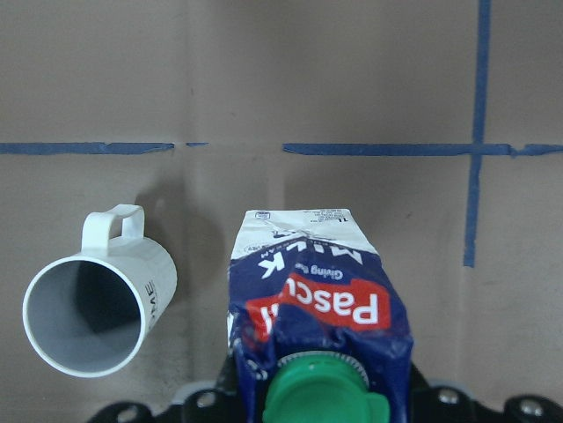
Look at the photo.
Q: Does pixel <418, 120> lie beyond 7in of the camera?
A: Yep
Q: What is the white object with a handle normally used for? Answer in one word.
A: Drinking
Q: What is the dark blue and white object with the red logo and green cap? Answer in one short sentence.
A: It is a carton of milk.
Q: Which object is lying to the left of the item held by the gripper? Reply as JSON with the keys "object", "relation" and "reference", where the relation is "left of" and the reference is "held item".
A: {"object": "mug", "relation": "left of", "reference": "held item"}
